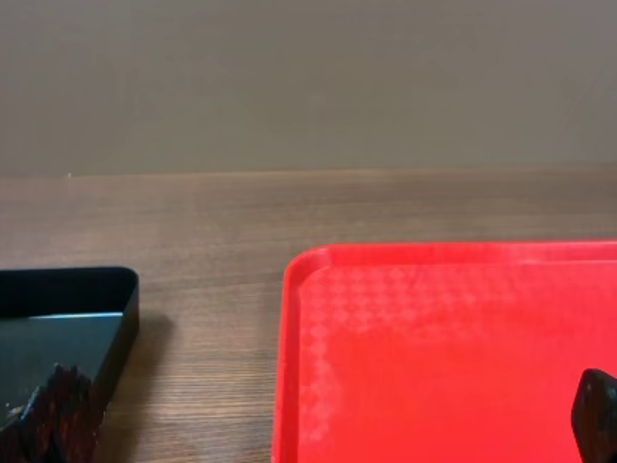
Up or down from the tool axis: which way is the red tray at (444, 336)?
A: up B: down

B

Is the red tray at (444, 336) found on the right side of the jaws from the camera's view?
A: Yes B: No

A

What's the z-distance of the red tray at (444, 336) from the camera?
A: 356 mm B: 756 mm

A

